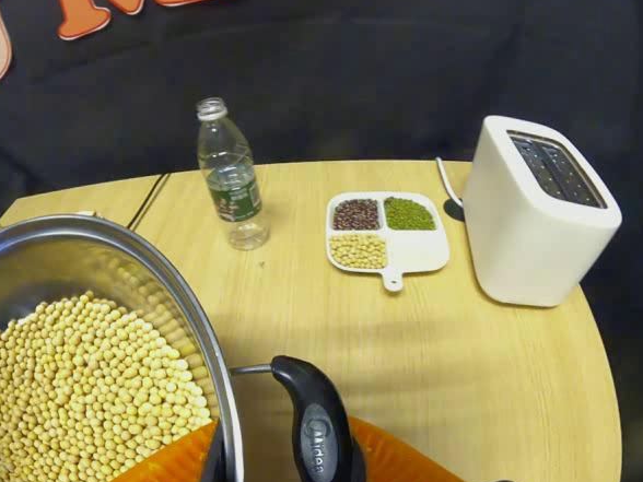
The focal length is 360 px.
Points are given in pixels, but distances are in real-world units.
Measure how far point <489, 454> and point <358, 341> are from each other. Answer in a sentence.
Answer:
They're about 19.3 cm apart.
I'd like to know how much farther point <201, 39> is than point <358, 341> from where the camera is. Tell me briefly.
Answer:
Around 14.8 cm, I think.
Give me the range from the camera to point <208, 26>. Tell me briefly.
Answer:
Maybe 49.2 cm.
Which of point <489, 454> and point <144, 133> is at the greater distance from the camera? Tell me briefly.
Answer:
point <144, 133>
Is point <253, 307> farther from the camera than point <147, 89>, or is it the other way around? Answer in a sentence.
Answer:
Point <147, 89> is farther.
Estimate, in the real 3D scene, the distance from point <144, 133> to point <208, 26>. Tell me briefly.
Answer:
Just about 29.3 cm.
